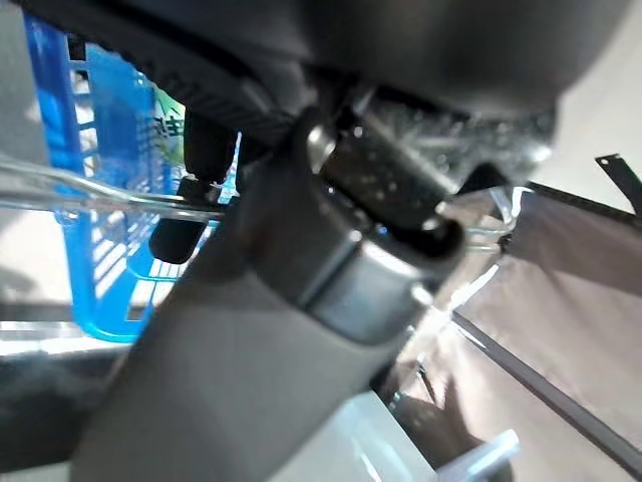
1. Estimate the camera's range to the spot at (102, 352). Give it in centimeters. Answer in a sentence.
The camera is 47.7 cm from the spot at (102, 352).
